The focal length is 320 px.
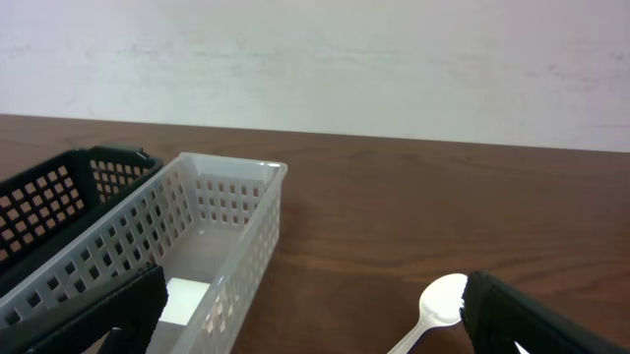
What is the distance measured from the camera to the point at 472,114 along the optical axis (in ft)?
1.83

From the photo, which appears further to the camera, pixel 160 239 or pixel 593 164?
pixel 593 164

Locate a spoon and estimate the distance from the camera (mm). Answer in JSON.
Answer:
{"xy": [438, 305], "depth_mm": 285}

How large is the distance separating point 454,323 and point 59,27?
0.76 metres

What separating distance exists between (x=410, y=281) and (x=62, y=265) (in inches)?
11.38

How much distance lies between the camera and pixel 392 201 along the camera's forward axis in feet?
1.41

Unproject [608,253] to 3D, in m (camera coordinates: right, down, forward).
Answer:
(0.326, 0.085, 0.348)

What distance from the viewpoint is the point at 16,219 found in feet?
0.99

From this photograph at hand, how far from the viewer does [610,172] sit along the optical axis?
0.50 metres

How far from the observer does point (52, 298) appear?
0.695 ft

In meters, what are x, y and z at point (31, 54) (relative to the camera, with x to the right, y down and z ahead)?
(-0.540, -0.233, 0.608)

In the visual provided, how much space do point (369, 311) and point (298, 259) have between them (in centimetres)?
9.1

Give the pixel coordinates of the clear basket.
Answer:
(197,246)

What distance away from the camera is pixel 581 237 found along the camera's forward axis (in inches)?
14.56

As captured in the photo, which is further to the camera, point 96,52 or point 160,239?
point 96,52

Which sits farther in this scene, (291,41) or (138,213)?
(291,41)

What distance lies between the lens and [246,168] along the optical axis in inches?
13.75

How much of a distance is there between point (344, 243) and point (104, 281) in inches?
9.00

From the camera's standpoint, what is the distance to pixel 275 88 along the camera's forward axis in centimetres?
57.6
